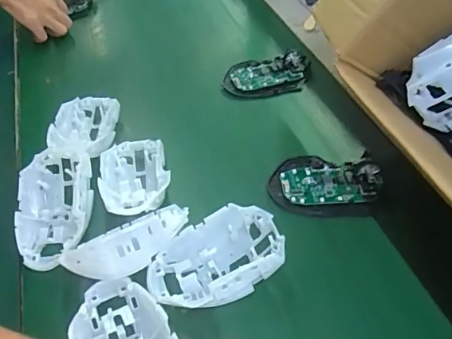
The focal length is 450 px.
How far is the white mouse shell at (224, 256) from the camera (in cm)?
38.4
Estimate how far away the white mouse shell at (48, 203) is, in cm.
43.4
